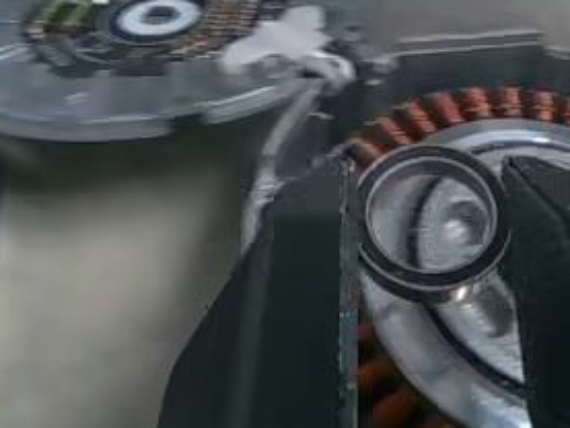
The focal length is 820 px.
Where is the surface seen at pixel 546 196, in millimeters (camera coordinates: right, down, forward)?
(28, -2, 86)

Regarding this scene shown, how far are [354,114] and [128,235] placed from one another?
44mm

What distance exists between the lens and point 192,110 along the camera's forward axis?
0.124 m

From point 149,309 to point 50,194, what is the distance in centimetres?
2.9

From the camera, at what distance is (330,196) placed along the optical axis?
3.38 inches

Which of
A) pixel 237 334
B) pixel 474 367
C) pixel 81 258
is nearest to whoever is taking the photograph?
pixel 237 334

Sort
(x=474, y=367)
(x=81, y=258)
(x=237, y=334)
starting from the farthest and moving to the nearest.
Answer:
(x=81, y=258)
(x=474, y=367)
(x=237, y=334)

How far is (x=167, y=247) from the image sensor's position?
0.466 feet

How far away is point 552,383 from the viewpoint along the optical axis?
7.6 cm

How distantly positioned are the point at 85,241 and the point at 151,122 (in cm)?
2.9

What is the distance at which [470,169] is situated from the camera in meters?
0.123

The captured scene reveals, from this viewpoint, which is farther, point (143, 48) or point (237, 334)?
point (143, 48)

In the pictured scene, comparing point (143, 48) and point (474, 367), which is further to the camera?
point (143, 48)

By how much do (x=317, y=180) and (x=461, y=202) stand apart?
0.125 feet

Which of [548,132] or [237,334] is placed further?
[548,132]

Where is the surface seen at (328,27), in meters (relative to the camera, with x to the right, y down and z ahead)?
(0.008, -0.033, 0.140)

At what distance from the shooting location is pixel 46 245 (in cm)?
14.1

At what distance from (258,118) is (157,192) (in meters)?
0.022

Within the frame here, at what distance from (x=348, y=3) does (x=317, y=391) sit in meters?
0.098

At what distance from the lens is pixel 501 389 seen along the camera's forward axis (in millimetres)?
108

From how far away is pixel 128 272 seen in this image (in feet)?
0.455

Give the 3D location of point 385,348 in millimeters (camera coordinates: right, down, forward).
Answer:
(14, 18, 111)

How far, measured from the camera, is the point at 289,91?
0.424ft
